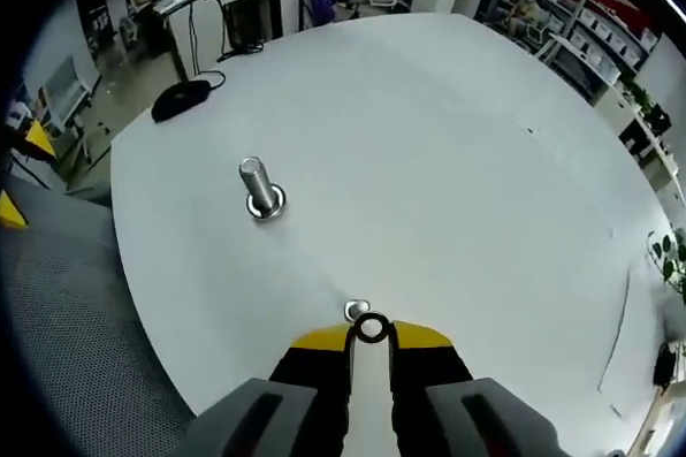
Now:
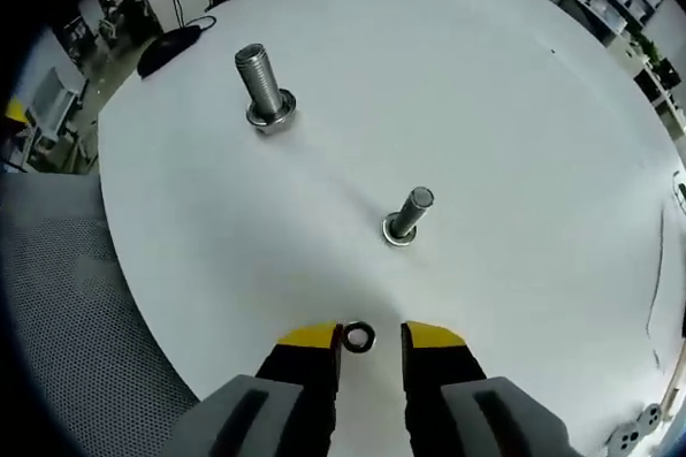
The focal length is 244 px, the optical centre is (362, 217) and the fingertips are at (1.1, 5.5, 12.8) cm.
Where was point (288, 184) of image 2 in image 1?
[276, 267]
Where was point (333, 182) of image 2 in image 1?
[311, 270]
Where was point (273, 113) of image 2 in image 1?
[268, 208]
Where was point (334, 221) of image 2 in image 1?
[310, 301]
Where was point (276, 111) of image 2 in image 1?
[271, 206]
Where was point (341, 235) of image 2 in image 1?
[315, 311]
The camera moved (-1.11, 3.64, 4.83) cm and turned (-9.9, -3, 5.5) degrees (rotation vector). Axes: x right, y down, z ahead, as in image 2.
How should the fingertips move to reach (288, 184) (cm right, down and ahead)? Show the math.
Match in image 1: (276, 267)
Lens distortion: too large to triangulate
Depth ≈ 15.1 cm
Right of the camera ≈ -4.8 cm
Down from the camera ≈ -2.1 cm
Offset = (right, down, depth) - fingertips = (-4.8, -2.1, 15.1) - (1.1, 5.5, 12.8) = (-5.9, -7.6, 2.3) cm
Would closing now pinch that exact spot? no
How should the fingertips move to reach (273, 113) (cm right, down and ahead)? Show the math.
Match in image 1: (268, 208)
Lens distortion: too large to triangulate
Depth ≈ 14.8 cm
Right of the camera ≈ -6.1 cm
Down from the camera ≈ -7.1 cm
Offset = (right, down, depth) - fingertips = (-6.1, -7.1, 14.8) - (1.1, 5.5, 12.8) = (-7.2, -12.6, 2.0) cm
Would closing now pinch that exact spot? no
